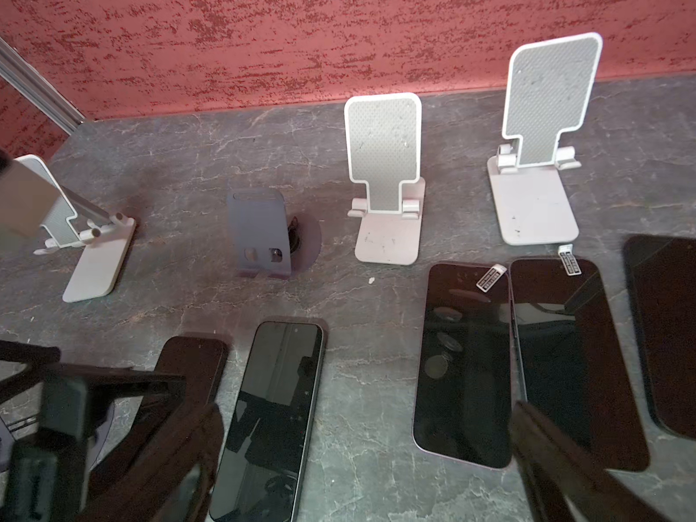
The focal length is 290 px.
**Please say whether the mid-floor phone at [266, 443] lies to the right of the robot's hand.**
No

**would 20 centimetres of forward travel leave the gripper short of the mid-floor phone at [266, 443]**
No

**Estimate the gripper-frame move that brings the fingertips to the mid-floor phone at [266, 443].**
Left by 7.9 centimetres; down by 14.6 centimetres; forward by 8.8 centimetres

